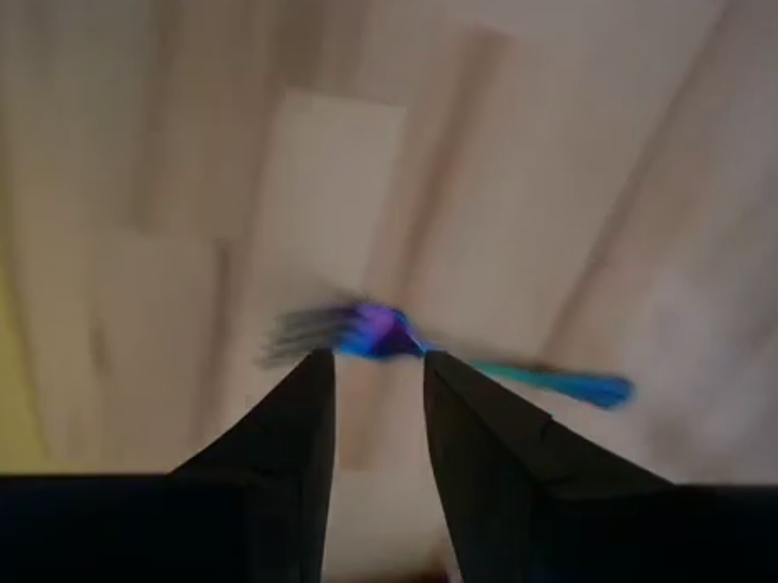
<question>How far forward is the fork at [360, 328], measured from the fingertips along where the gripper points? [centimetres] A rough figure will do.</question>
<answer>10</answer>
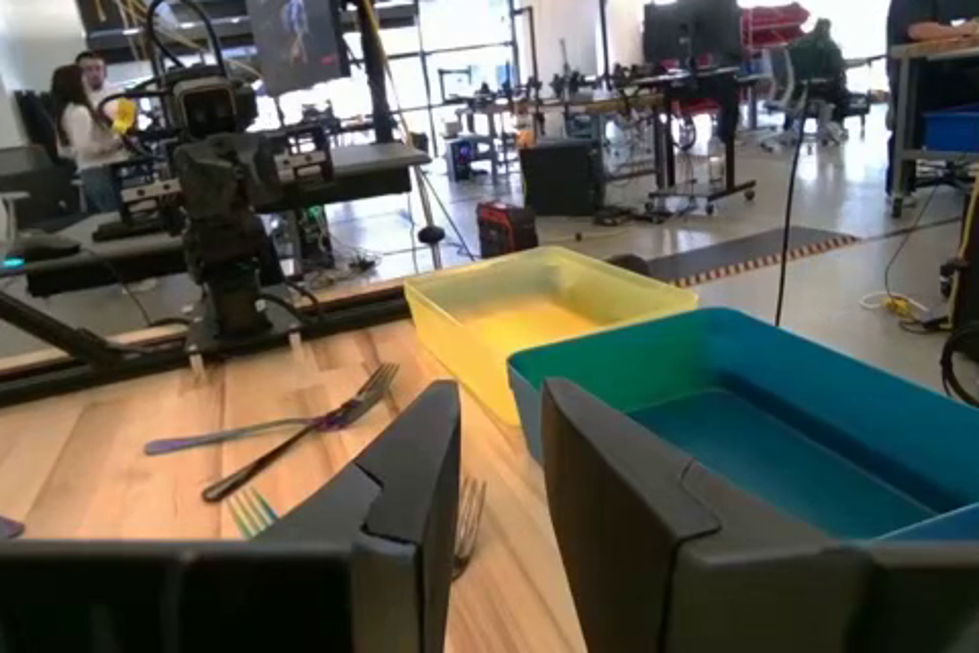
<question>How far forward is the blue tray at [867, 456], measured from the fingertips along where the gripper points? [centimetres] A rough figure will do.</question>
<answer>24</answer>
